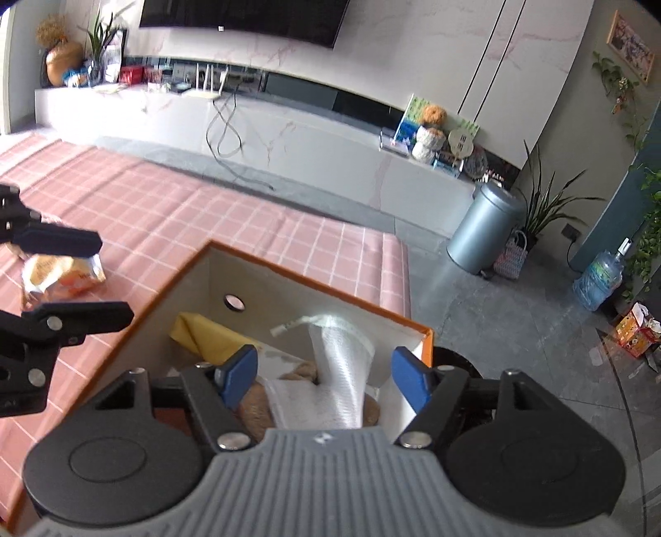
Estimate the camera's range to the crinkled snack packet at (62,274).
About 26 centimetres.

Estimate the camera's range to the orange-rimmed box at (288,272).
About 25 centimetres.

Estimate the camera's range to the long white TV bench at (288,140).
About 133 centimetres.

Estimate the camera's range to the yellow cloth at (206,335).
About 24 centimetres.

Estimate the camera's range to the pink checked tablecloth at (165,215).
About 43 centimetres.

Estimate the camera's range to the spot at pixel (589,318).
About 147 centimetres.

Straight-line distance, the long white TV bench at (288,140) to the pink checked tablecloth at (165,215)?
About 106 centimetres.

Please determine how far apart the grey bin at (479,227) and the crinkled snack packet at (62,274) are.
Straight line: 140 centimetres.

